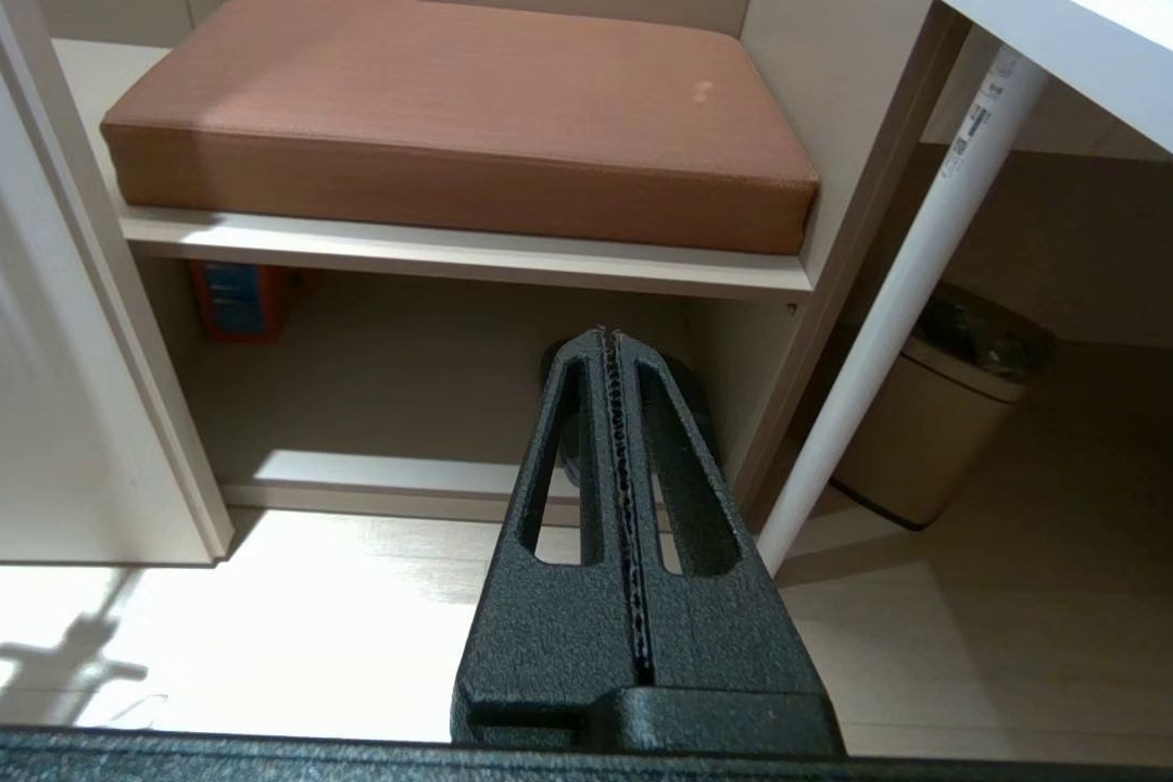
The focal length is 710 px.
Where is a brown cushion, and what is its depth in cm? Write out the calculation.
Location: (459, 121)
Endpoints: (128, 91), (799, 143)
Apparent size = √((799 - 128)² + (143 - 91)²) = 673 px
True size ≈ 65.8 cm
Depth = focal length × true size / apparent size = 710 × 65.8 / 673 = 69.4 cm
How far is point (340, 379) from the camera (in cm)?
105.0
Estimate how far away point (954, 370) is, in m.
0.831
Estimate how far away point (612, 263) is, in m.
0.683
